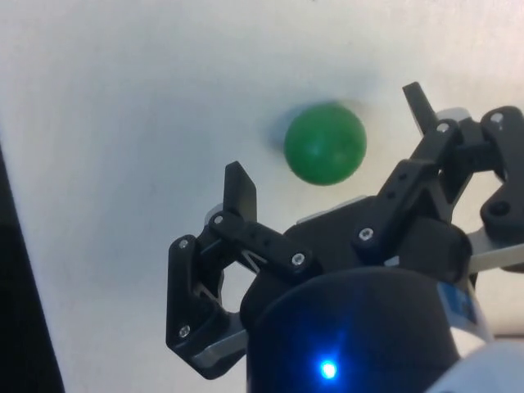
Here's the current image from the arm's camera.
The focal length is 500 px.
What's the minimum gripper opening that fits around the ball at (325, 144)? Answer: 4.4cm.
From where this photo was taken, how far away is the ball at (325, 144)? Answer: 24.7cm.
